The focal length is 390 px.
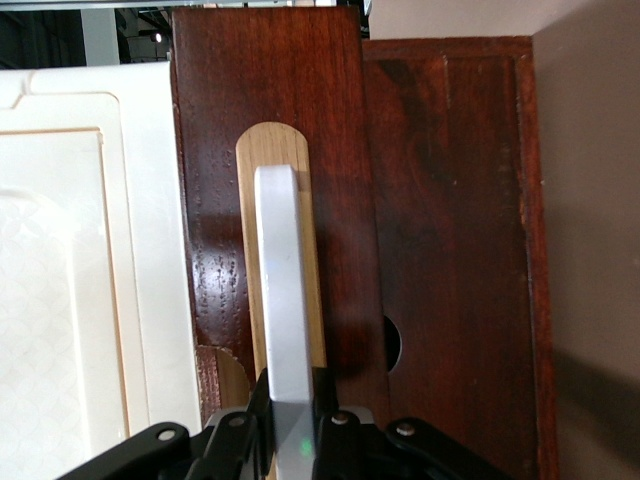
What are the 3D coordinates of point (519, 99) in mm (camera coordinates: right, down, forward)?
(112, -83, 220)

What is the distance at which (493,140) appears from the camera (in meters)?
0.22

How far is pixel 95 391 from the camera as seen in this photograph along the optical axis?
0.712 feet

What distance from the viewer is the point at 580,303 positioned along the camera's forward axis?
0.20 m

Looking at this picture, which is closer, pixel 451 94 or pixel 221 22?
pixel 221 22

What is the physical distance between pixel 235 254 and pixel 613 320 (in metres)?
0.18

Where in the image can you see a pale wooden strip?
[275, 161]

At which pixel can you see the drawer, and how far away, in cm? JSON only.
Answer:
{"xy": [330, 150], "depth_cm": 16.3}

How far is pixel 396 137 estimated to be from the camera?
0.712ft

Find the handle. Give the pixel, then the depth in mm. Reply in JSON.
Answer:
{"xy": [285, 300], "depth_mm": 132}

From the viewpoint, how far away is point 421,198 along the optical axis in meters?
0.22

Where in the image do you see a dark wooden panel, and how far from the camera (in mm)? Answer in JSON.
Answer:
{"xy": [450, 251], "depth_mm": 221}

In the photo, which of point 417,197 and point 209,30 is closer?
point 209,30

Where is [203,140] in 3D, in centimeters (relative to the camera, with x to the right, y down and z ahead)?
(-5.0, -4.4, 16.0)

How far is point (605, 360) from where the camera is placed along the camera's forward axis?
7.39 inches

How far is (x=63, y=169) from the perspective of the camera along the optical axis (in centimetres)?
21.0

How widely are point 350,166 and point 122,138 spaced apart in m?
0.13

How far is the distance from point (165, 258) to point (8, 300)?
8.9 centimetres

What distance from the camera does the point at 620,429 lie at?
184 mm

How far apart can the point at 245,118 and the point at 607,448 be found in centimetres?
23.4
